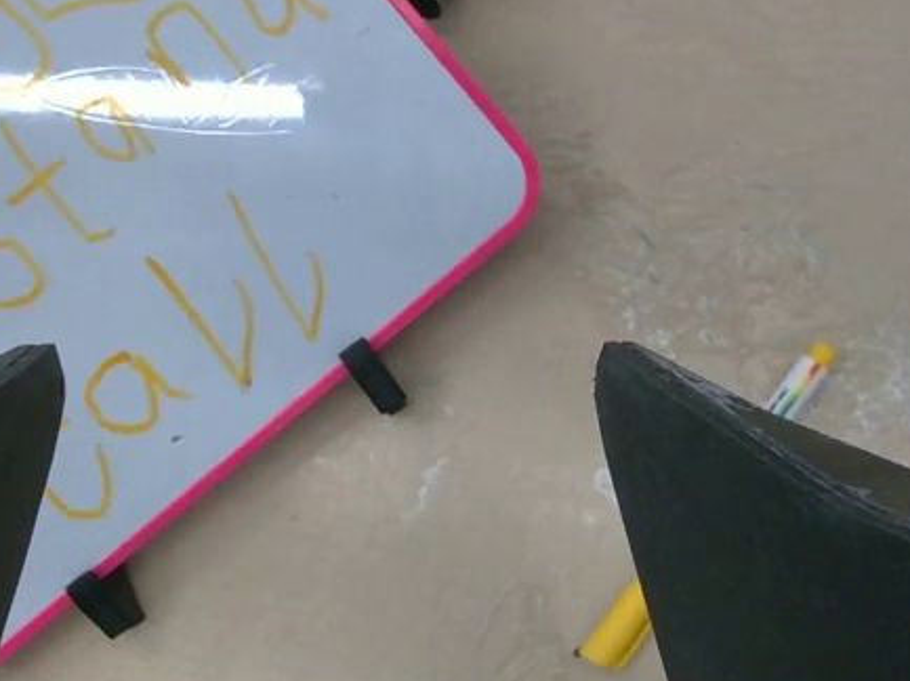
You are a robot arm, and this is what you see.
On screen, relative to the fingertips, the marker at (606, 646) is lower.
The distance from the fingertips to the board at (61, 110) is 9.8 inches.
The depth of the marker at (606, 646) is 12.8 inches.
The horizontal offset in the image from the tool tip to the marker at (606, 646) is 3.9 inches to the right.
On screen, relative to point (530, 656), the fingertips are higher.
